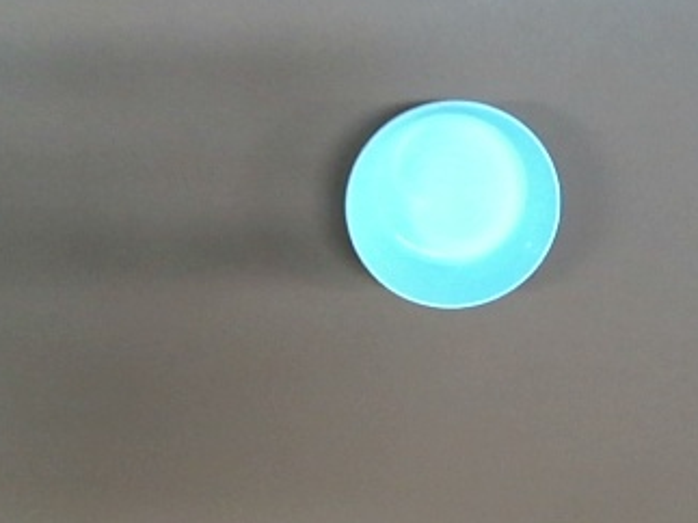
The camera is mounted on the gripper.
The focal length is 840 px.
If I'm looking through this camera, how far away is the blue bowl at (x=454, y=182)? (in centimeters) 49.6
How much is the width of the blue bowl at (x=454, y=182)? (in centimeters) 12.0
